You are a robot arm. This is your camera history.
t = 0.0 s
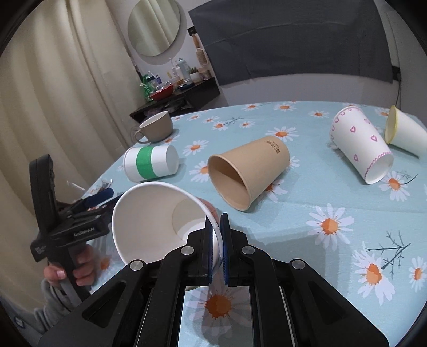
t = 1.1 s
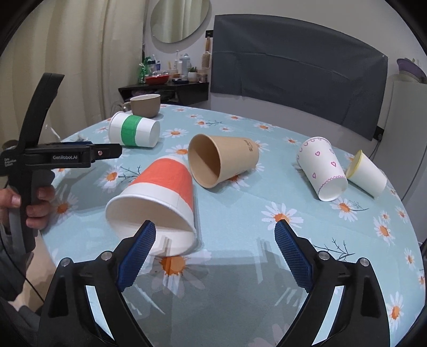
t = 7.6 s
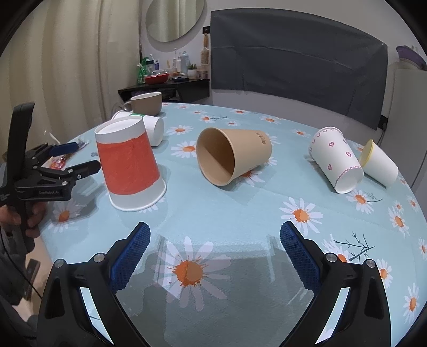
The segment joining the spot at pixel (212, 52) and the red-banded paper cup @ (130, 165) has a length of 43.9 inches.
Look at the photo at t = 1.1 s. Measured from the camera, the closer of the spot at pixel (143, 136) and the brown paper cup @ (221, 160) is the brown paper cup @ (221, 160).
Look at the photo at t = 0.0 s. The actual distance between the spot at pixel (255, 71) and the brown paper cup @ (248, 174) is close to 37.0 inches.
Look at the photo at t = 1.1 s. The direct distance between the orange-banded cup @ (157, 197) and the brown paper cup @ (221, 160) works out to 3.8 inches.
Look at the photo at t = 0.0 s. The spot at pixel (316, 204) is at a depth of 6.2 inches.
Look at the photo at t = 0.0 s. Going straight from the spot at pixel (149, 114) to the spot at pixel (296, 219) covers 49.5 inches.
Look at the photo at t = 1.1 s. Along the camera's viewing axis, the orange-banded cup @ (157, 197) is 4.3 inches out.
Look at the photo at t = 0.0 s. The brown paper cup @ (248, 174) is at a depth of 6.1 inches.
